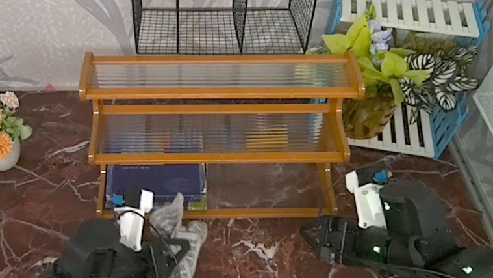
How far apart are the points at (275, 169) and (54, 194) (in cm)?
49.0
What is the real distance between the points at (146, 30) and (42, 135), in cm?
38.7
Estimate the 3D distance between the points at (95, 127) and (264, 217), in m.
0.392
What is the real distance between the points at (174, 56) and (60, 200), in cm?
40.9
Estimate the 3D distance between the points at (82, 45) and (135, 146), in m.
0.301
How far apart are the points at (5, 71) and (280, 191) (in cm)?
75.2
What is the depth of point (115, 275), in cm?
65.5
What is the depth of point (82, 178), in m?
1.059
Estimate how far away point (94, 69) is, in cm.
89.1
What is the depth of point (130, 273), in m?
0.671
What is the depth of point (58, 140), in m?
1.140
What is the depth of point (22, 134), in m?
1.038
